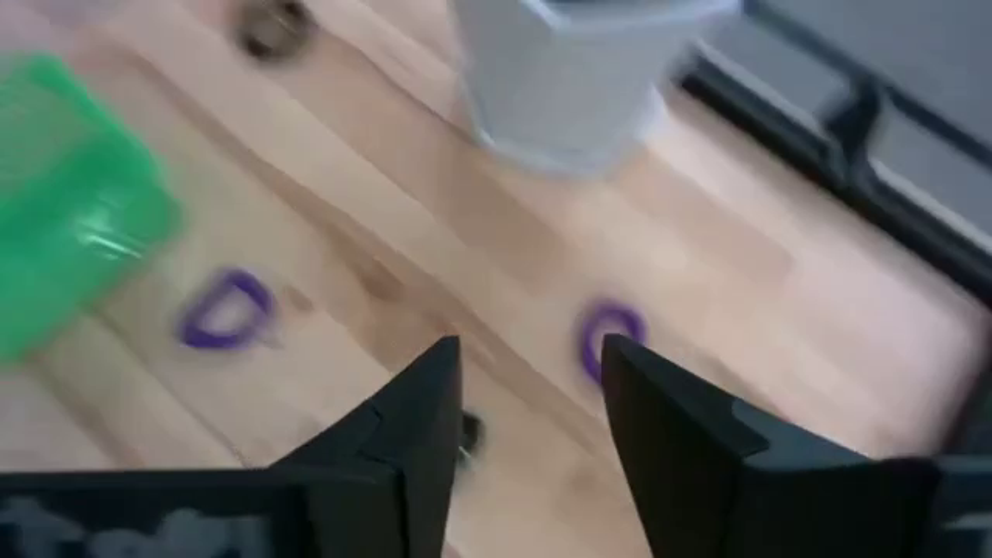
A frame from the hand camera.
[request] When the gripper slides sideways to push the purple spring keychain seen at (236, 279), which side of the gripper trails, left or right, from the camera's view?
[reply] Right.
[request] Which vertical rule-of-thirds line is the purple spring keychain farther from: left or right?
[reply] Right.
